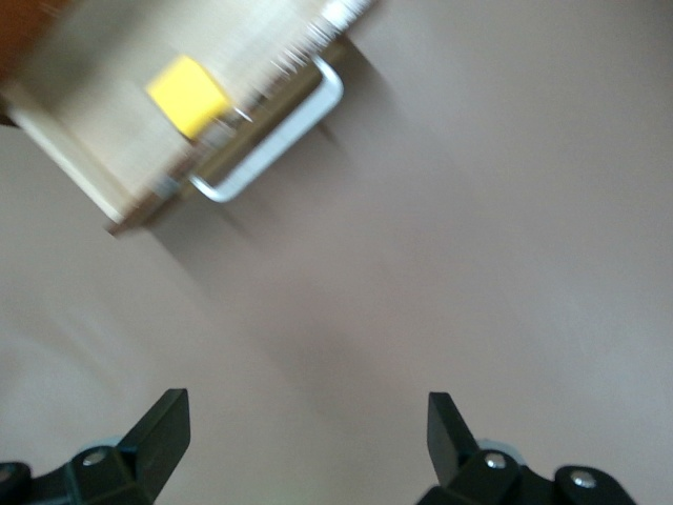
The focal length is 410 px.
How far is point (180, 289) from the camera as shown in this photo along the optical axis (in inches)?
22.12

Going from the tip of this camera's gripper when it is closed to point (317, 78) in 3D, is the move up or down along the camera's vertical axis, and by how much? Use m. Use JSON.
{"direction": "up", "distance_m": 0.221}

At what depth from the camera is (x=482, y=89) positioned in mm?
500

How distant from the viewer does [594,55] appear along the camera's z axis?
486 millimetres

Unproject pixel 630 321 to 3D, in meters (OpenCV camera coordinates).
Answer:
(0.384, 0.089, 0.532)

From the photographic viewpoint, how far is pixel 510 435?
0.566 meters

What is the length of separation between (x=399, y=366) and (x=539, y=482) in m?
0.468

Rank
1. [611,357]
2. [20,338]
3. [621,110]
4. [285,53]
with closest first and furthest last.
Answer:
[285,53] < [621,110] < [611,357] < [20,338]

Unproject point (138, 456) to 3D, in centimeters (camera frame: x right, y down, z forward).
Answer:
(-5.6, 5.7, 11.3)

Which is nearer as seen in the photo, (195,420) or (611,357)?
(611,357)

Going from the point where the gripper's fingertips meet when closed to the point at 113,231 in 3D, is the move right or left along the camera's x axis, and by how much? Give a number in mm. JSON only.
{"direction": "left", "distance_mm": 188}

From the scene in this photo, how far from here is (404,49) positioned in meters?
0.498

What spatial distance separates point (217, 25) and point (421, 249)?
1.125 feet

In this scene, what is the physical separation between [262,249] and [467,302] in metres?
0.282

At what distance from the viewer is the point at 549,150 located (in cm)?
50.6

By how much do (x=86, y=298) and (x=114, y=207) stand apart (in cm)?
26.6

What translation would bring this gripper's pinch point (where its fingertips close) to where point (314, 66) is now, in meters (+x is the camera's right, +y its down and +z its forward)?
(-0.010, -0.222, 0.187)

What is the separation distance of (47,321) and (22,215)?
0.504 ft

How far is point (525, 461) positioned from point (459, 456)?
563 mm

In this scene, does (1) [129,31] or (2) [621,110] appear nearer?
(1) [129,31]

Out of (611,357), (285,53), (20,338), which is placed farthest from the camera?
(20,338)

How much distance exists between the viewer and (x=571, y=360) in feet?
1.786

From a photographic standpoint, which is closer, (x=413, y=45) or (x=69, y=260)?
(x=413, y=45)

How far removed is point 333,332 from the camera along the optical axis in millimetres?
558

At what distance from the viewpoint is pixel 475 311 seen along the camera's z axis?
1.779 ft

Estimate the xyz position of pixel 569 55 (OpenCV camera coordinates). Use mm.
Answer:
(279, -241, 488)

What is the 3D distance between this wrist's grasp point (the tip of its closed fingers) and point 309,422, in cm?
45.6
